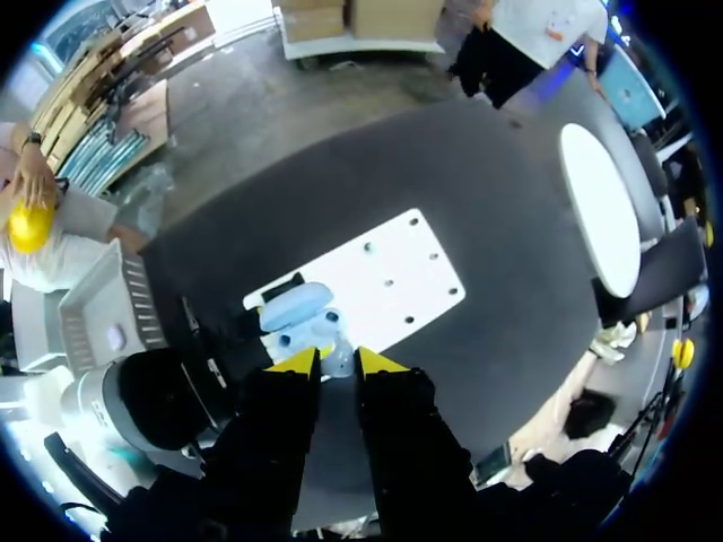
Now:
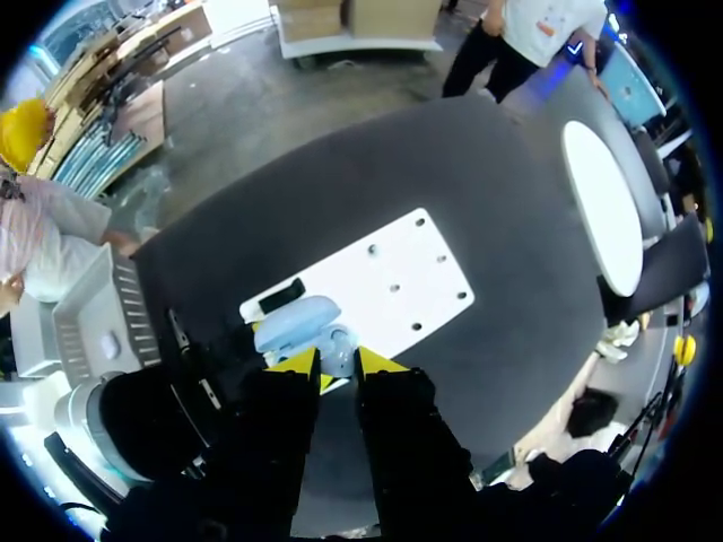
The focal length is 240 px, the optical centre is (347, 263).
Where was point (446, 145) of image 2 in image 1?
[441, 147]
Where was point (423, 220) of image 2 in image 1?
[416, 220]
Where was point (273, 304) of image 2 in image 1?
[275, 293]
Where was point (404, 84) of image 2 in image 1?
[406, 85]
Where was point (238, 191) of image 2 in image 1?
[242, 191]
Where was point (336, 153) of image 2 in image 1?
[335, 155]
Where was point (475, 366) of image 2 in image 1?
[466, 360]
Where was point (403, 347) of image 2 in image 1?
[396, 339]
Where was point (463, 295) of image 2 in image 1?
[454, 291]
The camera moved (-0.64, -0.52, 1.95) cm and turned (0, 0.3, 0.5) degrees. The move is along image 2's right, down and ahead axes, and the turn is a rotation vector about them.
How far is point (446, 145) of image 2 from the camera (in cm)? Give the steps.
Match in image 1: (441, 147)
Lens distortion: too large to triangulate
Estimated depth ≈ 36.2 cm
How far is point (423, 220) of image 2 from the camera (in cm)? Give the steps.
Match in image 1: (416, 220)
Lens distortion: small
With the camera's turn undone = (416, 220) rotated by (0, -0.3, -0.5) degrees = (414, 219)
Parallax in x = 414 − 423 = -9 px, too small to triangulate
Estimated depth ≈ 32.6 cm
